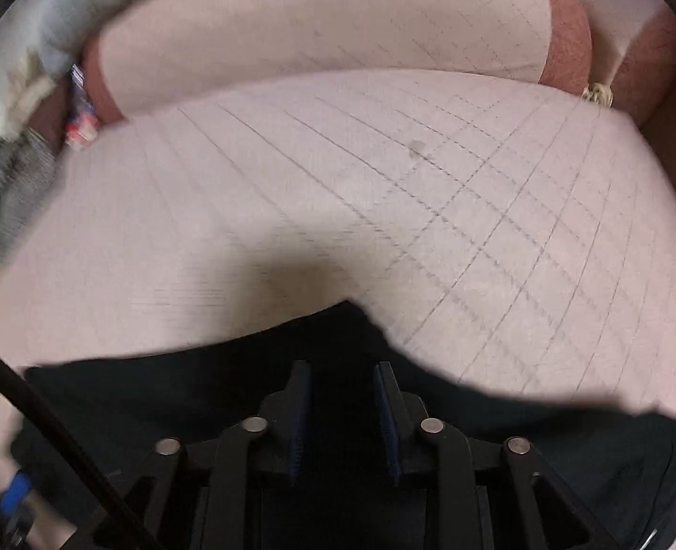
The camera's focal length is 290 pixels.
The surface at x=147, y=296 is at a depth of 18.5 centimeters.
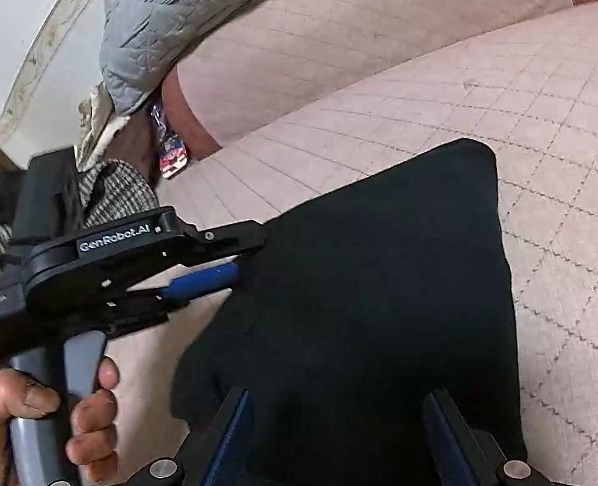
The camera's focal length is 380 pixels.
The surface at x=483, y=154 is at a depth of 22.0 centimeters.
